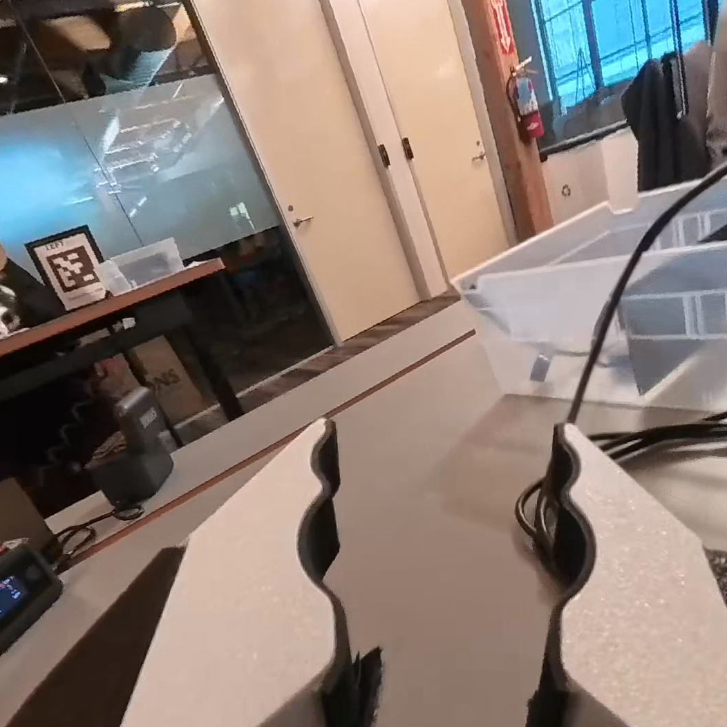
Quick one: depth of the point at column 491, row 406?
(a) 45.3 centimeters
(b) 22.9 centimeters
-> (a) 45.3 centimeters
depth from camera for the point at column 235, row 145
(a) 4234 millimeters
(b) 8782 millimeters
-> (a) 4234 millimeters
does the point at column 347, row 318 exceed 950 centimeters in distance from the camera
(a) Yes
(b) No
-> (b) No
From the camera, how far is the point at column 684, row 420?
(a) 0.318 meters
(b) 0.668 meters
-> (a) 0.318 meters
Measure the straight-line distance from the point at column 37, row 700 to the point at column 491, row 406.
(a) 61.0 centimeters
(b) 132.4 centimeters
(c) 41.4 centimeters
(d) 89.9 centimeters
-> (c) 41.4 centimeters
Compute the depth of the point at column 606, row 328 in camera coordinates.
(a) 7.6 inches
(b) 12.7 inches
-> (b) 12.7 inches
